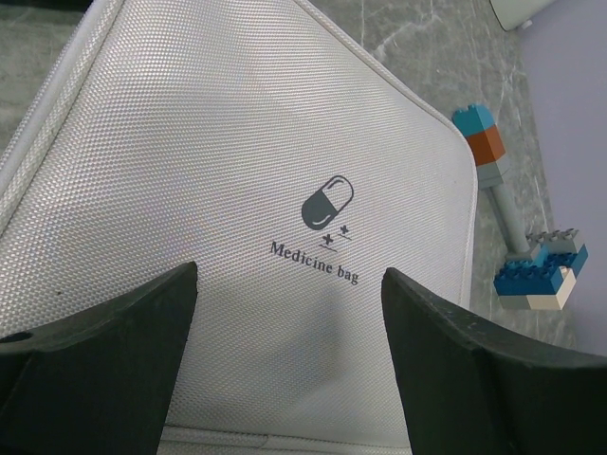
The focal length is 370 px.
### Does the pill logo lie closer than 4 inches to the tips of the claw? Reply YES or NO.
YES

